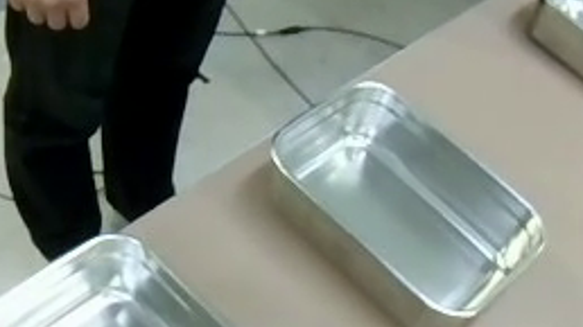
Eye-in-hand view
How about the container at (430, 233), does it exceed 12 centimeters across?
Yes

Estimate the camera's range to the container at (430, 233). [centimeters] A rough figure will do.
60 centimeters

